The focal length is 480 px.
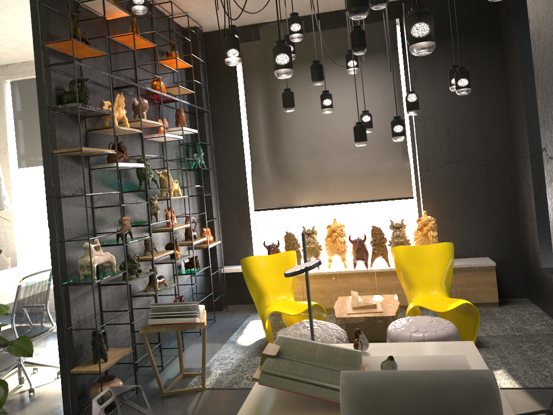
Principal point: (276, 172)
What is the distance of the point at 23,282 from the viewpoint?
336cm

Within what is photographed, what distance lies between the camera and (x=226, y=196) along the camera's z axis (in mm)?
6829

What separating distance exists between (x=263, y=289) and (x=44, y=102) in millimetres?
2891

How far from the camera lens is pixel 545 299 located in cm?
513

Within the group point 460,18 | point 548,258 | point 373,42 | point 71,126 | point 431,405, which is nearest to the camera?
point 431,405

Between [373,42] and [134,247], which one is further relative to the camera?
[373,42]

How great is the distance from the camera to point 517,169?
18.6 ft

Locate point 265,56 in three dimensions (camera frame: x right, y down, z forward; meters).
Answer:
(-0.15, -1.63, 6.70)

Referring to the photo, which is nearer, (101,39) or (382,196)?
(101,39)

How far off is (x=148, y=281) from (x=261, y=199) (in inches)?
92.6

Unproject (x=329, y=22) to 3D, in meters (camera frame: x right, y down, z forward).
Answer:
(0.72, -2.05, 6.53)

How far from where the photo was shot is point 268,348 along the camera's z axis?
2.03 meters

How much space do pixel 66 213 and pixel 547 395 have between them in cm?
382

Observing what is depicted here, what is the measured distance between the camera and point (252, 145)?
22.2 feet

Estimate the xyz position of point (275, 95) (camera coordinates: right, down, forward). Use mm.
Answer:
(-19, -1081, 6667)

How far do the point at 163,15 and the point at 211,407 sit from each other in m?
4.53

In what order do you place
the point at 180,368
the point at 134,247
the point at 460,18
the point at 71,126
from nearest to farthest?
the point at 71,126, the point at 180,368, the point at 134,247, the point at 460,18

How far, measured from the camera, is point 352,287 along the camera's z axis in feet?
19.2

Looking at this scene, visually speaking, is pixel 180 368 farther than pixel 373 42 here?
No

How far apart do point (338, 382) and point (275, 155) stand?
5010 mm

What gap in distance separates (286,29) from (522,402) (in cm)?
514

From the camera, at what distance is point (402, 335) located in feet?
12.9

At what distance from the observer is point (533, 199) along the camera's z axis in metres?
5.19
